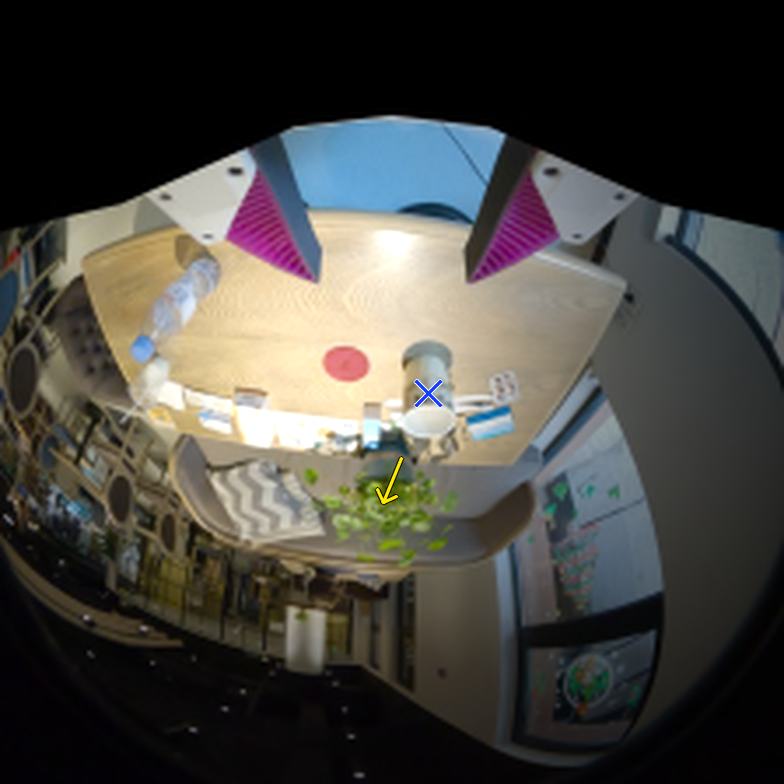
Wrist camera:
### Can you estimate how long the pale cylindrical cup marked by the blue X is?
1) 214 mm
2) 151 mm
2) 151 mm

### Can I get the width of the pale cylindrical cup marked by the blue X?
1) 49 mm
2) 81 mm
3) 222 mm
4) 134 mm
2) 81 mm

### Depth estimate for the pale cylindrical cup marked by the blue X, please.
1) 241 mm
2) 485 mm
2) 485 mm

